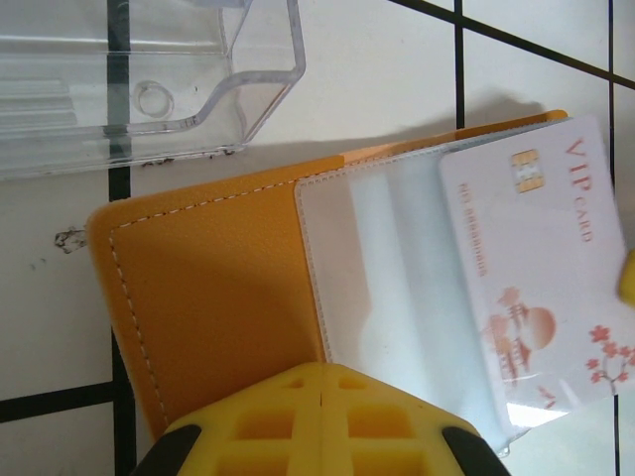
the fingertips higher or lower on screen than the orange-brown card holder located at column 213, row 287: lower
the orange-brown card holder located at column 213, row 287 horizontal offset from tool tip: 2.2 centimetres left
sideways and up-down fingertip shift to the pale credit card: 6.4 centimetres right; 1.5 centimetres up
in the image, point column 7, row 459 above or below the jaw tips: below
